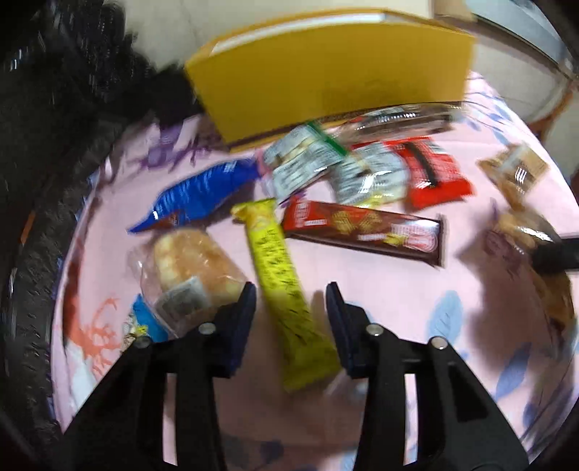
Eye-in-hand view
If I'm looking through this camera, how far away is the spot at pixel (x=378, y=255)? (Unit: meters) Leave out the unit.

0.146

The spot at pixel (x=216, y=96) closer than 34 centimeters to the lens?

yes

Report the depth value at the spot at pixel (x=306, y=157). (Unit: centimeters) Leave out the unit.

17.9

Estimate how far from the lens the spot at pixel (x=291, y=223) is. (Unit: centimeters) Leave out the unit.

16.0

